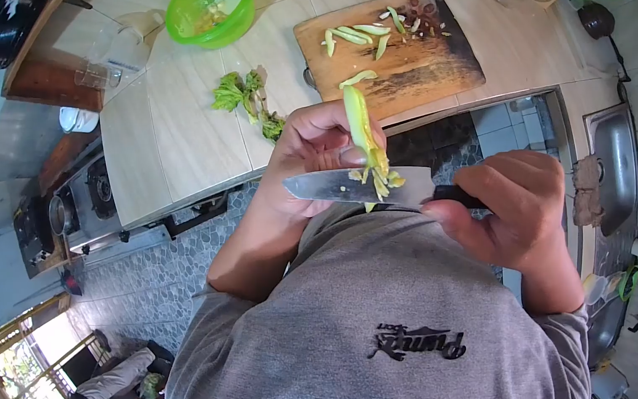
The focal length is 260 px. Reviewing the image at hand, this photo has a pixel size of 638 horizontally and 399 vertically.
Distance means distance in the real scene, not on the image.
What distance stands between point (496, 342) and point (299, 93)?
0.55m

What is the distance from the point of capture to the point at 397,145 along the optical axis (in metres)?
1.33

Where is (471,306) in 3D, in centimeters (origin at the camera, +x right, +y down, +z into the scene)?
(12.6, 9.1, 17.6)

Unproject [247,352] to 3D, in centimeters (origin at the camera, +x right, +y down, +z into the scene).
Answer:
(-5.9, 12.1, 17.5)

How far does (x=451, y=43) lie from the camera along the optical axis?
46.0 centimetres

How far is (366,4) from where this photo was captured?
46.1 centimetres

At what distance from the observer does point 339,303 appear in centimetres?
19.2

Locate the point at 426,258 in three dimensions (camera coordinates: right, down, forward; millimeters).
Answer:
(108, 60, 241)

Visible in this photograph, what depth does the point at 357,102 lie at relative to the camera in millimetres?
141

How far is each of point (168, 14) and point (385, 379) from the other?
2.453 feet

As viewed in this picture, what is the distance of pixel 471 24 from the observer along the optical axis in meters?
0.45

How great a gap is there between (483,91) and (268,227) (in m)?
0.56

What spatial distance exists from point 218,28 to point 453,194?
531 millimetres

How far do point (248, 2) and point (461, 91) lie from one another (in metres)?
0.51

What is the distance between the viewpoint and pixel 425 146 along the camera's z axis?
1340mm

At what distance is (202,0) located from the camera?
0.48m

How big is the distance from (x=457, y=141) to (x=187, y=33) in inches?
54.56

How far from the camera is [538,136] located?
1156 millimetres
